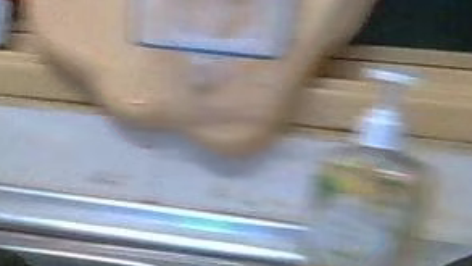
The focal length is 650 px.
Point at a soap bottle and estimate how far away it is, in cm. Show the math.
Location: (366, 211)
Edges: (314, 187), (421, 210)
Span in pixels = √((421 − 314)² + (210 − 187)²) = 109 px
True span ≈ 7.6 cm
Distance = focal length × true span ÷ span in pixels = 650 × 7.6 ÷ 109 = 45.3 cm
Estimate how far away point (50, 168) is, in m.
0.639
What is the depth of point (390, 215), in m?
0.440
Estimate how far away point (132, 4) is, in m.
0.564
